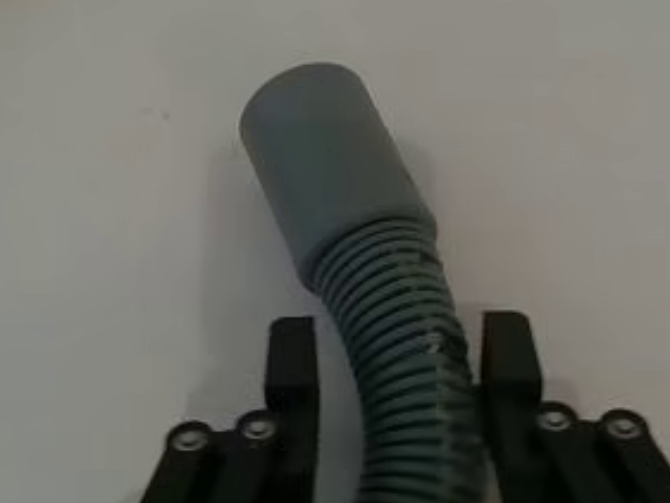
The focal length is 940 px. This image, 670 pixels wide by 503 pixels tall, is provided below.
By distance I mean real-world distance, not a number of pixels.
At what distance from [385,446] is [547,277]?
45mm

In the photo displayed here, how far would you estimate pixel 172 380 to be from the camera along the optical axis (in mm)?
173

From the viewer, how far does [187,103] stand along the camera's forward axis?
0.20 metres

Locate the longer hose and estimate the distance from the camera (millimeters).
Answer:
[404,311], 164 millimeters

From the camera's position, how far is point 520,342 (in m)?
0.16

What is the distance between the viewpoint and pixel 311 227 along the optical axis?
0.17m

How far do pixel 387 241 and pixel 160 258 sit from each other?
4.6cm

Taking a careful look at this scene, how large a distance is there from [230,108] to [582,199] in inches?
2.95

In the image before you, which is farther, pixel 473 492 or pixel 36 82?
pixel 36 82

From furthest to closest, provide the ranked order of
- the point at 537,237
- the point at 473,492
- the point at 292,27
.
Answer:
the point at 292,27, the point at 537,237, the point at 473,492

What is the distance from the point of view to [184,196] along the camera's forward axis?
7.47 inches

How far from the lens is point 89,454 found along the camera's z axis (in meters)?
0.17

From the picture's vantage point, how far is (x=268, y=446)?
0.15m

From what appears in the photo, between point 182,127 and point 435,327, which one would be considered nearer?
point 435,327

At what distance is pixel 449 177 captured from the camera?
185 mm

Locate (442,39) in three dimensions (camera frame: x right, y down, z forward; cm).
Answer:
(2.3, -4.6, 20.0)

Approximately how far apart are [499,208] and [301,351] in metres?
0.05

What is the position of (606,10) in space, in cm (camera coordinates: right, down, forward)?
(5.9, -5.2, 19.9)
